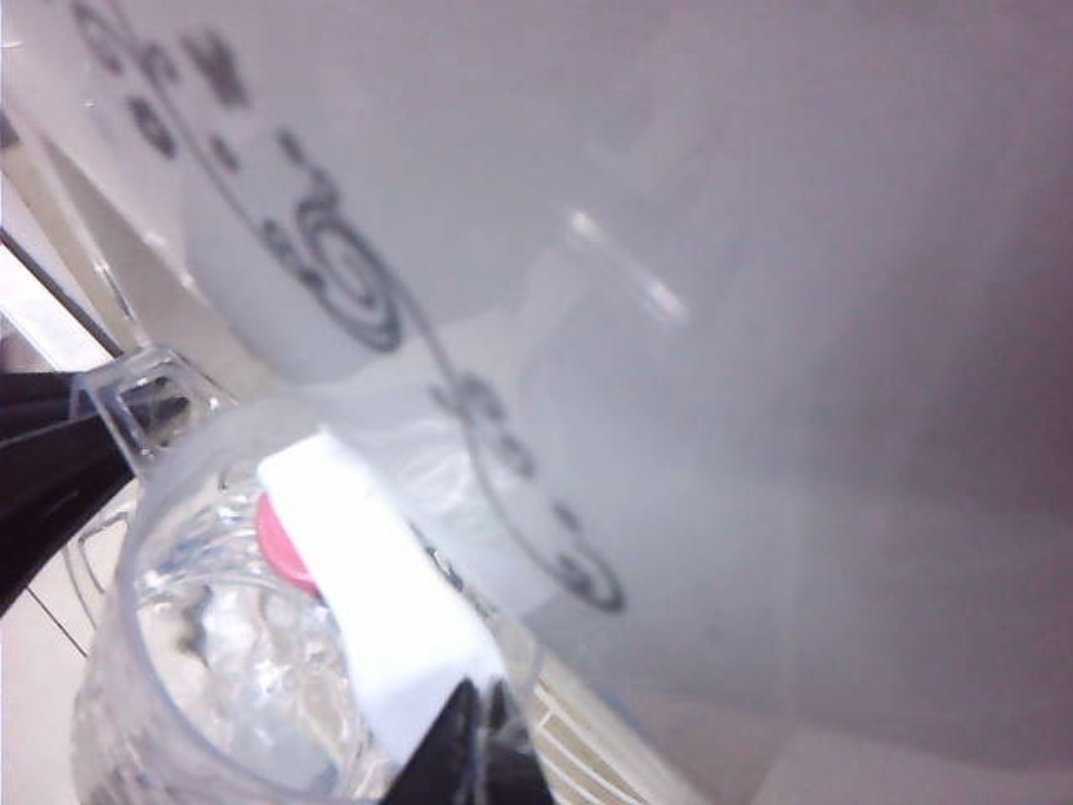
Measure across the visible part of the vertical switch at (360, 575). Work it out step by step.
Actual size: about 4.1 cm
Opposite edges: (279, 453), (445, 703)
Apparent size = sqrt((445 - 279)^2 + (703 - 453)^2) = 300 px
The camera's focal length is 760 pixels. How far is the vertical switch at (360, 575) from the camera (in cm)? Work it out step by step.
Distance from the camera = focal length * actual size / apparent size = 760 * 4.1 / 300 = 10.4 cm
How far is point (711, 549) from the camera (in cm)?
4.9
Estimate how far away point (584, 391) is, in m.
0.05
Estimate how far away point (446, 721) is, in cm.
8.6
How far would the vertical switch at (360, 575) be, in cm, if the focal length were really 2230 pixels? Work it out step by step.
Distance from the camera = focal length * actual size / apparent size = 2230 * 4.1 / 300 = 30.5 cm
